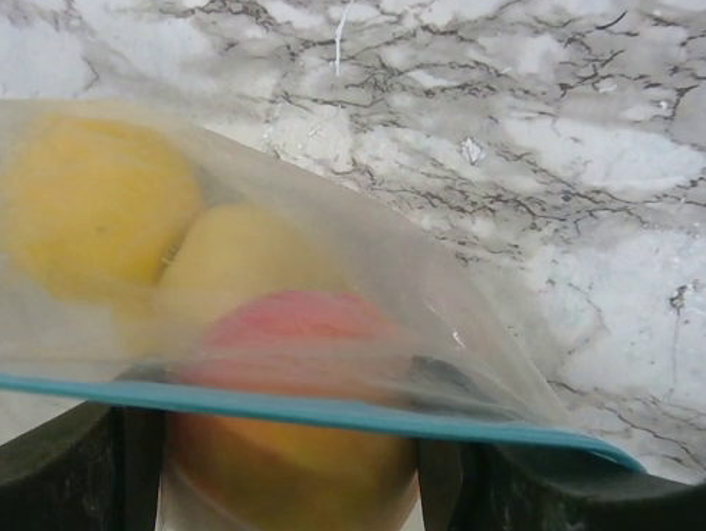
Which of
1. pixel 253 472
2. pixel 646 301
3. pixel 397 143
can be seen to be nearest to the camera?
pixel 253 472

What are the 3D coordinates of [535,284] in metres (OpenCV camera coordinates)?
(0.075, 0.008, 0.237)

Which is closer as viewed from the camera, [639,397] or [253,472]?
[253,472]

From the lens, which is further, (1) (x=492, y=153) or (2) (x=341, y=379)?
(1) (x=492, y=153)

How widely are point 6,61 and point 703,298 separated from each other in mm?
378

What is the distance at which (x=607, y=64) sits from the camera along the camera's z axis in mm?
231

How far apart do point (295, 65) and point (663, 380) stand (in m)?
0.208

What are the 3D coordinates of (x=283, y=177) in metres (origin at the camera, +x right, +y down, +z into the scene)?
(-0.033, -0.041, 0.269)

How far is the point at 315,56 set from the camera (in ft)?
0.878

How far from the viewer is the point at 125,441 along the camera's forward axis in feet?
0.333

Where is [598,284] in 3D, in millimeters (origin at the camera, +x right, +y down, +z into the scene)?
(98, 8, 230)

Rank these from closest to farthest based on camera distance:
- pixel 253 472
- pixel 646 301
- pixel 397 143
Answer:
1. pixel 253 472
2. pixel 646 301
3. pixel 397 143

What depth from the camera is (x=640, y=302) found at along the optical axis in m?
0.226

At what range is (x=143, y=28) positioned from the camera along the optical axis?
0.297 metres

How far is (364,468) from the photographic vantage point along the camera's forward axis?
117mm

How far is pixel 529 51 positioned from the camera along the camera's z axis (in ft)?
0.786

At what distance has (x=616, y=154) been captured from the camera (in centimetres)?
22.9

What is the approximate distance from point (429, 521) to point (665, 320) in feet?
0.472

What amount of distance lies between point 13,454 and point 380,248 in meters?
0.181

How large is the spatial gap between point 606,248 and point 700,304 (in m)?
0.039

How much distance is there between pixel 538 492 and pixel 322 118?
0.223 metres

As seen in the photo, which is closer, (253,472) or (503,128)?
(253,472)

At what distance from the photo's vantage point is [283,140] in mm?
272
